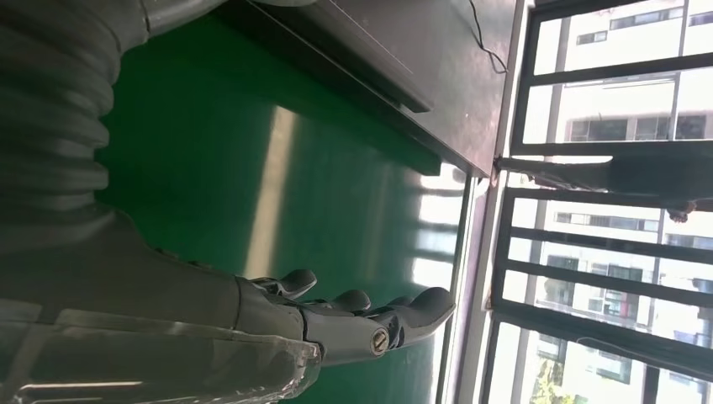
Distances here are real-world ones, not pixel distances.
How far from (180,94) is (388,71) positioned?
6.90 inches

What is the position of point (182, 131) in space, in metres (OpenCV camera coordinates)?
(-0.123, -0.054, 0.257)

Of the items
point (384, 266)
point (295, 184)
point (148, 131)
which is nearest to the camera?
point (148, 131)

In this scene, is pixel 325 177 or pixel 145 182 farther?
pixel 325 177

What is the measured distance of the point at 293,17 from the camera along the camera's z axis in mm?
256

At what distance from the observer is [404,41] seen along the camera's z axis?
0.34 meters

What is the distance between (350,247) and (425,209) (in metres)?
0.18

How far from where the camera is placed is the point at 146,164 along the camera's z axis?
0.24m

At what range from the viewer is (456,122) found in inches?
19.73

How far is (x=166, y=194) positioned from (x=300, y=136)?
136 millimetres

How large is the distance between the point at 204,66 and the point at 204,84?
0.01 m

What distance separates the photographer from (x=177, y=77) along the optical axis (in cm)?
25.1

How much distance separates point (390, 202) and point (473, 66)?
0.790ft

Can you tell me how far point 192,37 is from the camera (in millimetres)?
255

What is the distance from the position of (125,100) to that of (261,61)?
11.5cm

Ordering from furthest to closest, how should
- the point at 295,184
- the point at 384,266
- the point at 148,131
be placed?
the point at 384,266 > the point at 295,184 > the point at 148,131

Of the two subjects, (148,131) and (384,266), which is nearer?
(148,131)

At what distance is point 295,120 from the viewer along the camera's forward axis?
1.110ft

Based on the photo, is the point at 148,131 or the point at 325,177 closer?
the point at 148,131

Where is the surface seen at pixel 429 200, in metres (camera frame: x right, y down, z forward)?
(0.114, -0.009, 0.559)

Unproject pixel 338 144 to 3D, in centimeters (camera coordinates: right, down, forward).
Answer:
(-1.8, -6.7, 38.7)

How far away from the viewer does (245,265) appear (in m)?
0.31

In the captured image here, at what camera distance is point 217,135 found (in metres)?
0.28
